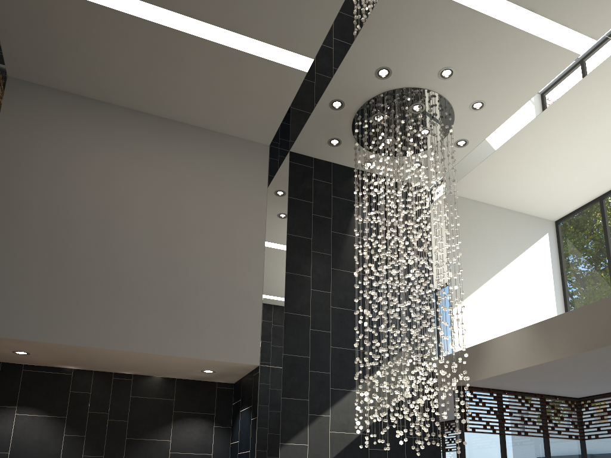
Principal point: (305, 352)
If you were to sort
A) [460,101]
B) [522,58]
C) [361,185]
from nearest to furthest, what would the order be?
[522,58], [460,101], [361,185]

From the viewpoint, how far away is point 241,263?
21.6 ft

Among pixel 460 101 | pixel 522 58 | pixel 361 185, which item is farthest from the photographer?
pixel 361 185

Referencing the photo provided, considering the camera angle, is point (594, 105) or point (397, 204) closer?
point (594, 105)

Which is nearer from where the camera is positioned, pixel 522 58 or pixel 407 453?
pixel 522 58

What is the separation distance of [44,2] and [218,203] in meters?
2.63

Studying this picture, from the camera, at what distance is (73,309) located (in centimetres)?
569

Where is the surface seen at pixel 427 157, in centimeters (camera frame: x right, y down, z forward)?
(167, -268, 706)

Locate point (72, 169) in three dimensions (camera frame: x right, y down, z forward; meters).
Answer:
(-2.74, -2.16, 6.05)

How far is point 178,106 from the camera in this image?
6.44 m

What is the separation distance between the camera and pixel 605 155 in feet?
23.6

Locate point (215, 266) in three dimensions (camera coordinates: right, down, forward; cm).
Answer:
(-113, -108, 644)

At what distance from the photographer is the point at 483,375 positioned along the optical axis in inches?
271

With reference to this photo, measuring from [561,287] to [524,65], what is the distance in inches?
161

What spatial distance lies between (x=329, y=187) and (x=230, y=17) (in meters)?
2.63

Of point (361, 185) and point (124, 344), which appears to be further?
point (361, 185)

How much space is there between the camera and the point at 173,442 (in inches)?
276

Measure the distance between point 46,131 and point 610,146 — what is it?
7.25 meters

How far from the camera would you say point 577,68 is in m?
5.73

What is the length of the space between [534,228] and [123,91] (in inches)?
264

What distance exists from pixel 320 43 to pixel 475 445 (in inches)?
214

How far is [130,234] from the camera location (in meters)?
6.13

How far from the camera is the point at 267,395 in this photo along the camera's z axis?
6305 millimetres
